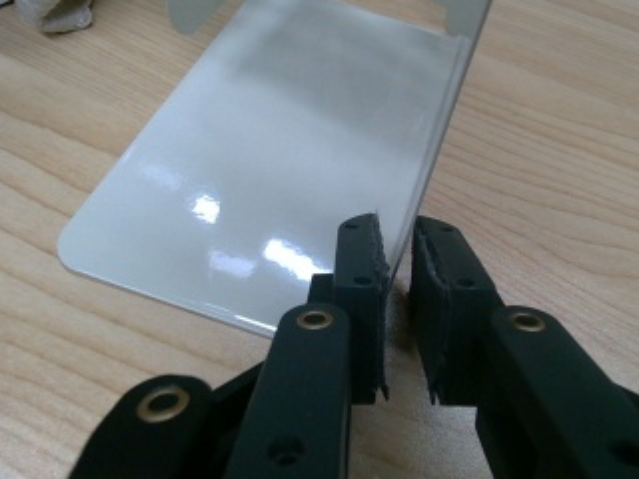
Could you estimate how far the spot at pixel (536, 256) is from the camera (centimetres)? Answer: 11.8 cm.
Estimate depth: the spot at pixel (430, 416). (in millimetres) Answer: 97 mm.
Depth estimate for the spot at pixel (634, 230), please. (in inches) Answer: 4.8 in.
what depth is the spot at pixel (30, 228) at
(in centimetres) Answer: 12.3 cm.
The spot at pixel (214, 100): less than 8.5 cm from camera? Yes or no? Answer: No.
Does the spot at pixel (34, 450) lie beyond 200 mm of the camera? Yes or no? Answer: No.
